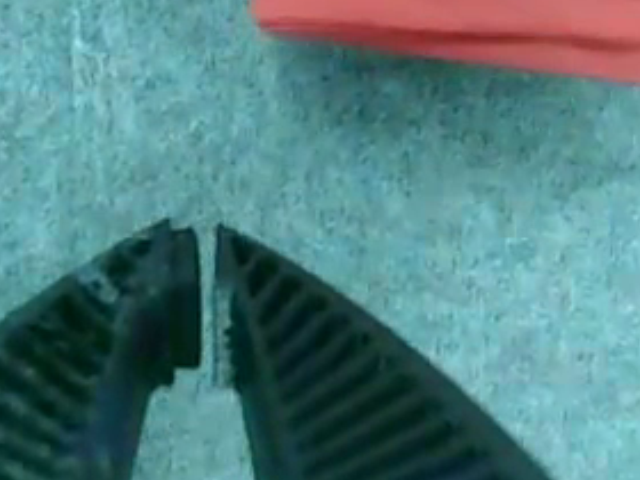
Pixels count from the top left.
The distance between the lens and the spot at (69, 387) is ten centimetres.
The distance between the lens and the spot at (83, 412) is ten centimetres.
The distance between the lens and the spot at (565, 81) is thirty-two centimetres.
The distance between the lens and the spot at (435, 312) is thirty centimetres.
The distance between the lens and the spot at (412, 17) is twenty-two centimetres.
